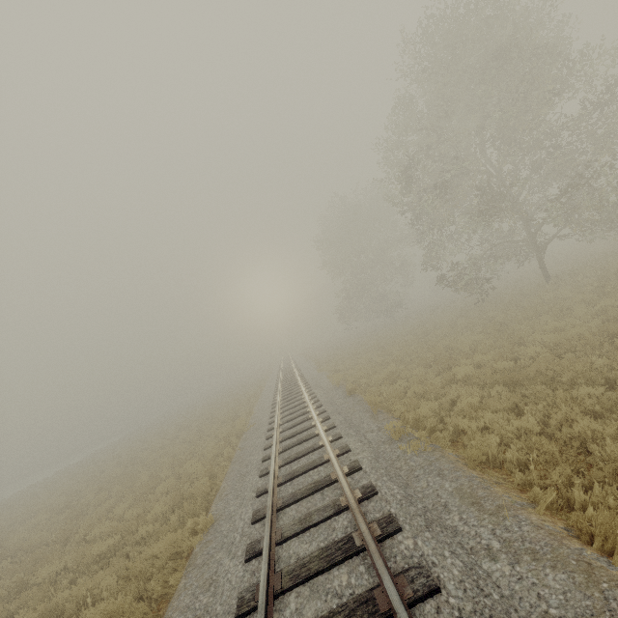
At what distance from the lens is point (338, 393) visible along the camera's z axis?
1461cm

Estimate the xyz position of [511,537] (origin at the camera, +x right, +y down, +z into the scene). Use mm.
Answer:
(2449, 2764, 3740)

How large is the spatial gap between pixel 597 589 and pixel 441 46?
22.5 metres

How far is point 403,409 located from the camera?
30.8ft

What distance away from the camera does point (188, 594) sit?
5246 millimetres

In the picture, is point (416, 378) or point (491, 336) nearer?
point (416, 378)

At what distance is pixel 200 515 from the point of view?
8008 millimetres

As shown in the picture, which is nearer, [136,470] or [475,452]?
[475,452]

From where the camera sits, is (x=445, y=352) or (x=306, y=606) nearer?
(x=306, y=606)

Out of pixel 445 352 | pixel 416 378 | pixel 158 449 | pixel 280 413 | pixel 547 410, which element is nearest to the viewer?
pixel 547 410

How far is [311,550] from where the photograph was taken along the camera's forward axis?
4750 millimetres

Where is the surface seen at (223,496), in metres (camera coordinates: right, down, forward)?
(-2.39, 5.25, 8.63)

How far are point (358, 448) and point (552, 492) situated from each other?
3.95 m

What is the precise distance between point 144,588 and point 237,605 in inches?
150

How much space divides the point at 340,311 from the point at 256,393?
17672 mm

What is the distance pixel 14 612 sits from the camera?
791 centimetres

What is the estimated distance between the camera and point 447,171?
17531 millimetres

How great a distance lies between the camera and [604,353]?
25.9 feet

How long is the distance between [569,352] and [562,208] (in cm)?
1190

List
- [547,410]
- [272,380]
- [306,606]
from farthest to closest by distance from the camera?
1. [272,380]
2. [547,410]
3. [306,606]

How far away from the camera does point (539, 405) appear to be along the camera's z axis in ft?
21.6

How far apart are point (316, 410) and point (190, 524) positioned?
607 cm
